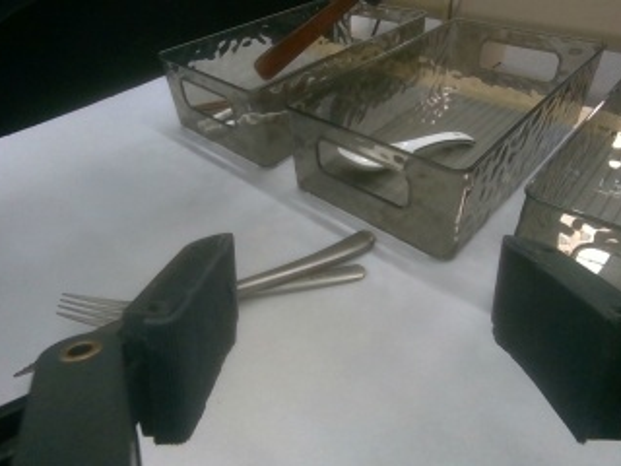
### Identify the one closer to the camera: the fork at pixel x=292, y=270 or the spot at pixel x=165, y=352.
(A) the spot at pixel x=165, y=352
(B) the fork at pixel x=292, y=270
A

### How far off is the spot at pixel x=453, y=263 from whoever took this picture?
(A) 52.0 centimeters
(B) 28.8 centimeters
B

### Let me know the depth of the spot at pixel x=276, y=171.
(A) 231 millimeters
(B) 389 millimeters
B

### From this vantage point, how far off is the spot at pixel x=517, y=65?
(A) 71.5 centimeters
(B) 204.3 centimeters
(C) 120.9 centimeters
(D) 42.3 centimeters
D

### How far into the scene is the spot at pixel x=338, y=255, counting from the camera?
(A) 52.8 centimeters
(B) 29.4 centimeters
B

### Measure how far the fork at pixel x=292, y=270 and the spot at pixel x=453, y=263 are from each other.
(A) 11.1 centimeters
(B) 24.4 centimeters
A

